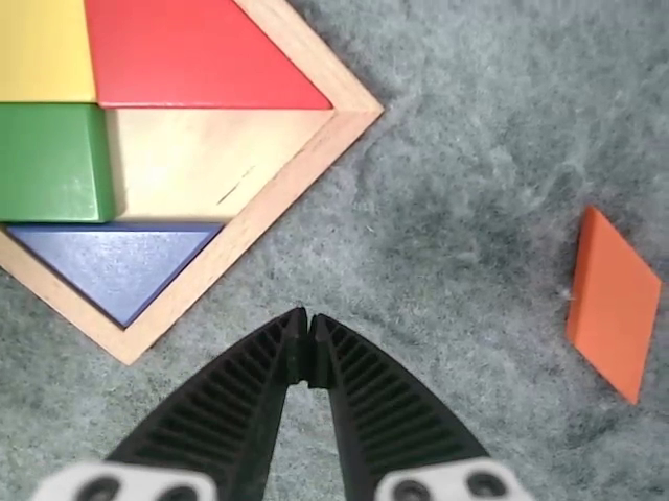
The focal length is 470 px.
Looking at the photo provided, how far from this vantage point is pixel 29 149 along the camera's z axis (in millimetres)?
140

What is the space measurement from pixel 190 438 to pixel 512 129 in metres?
0.125

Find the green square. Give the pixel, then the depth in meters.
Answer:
[54,163], 0.141 meters

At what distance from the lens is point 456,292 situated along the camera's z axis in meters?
0.163

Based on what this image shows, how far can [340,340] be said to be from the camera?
4.73 inches

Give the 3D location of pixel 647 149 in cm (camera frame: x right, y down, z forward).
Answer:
(9.6, -3.2, 15.0)

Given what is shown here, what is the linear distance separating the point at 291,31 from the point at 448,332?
11.0cm

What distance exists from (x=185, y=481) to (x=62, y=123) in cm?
11.4

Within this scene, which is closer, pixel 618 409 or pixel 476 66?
pixel 476 66

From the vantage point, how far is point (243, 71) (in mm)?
136

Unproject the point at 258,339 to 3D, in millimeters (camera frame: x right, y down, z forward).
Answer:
(-21, 22, 117)

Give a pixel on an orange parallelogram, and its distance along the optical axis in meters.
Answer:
(613, 303), 0.157 meters

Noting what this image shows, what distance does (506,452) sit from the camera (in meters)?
0.180

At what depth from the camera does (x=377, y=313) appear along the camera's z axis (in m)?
0.166

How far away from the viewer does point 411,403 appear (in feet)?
0.314

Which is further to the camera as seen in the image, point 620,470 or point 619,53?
point 620,470

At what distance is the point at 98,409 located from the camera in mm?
176

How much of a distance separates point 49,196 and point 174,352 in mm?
65
